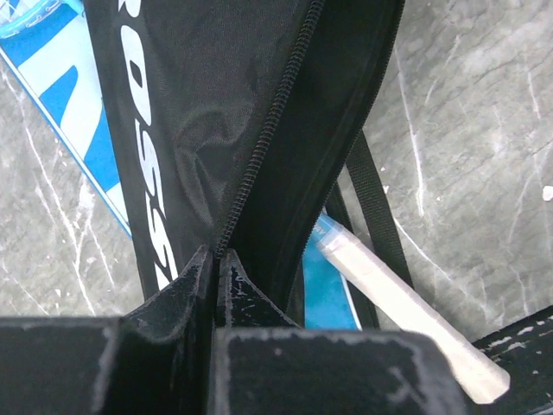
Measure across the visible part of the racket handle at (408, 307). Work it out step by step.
Real size ≈ 2.4 cm
Endpoints: (395, 322), (419, 296)
Size in pixels = √((419 - 395)² + (322 - 296)²) = 35 px
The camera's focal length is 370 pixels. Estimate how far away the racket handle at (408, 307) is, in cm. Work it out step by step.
Distance from the camera = focal length · real size / size in pixels = 370 · 2.4 / 35 = 25.4 cm
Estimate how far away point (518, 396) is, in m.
0.276
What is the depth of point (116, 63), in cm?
25.2
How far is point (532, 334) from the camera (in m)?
0.267
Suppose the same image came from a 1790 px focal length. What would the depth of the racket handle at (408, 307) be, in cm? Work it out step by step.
Distance from the camera = focal length · real size / size in pixels = 1790 · 2.4 / 35 = 122.7 cm
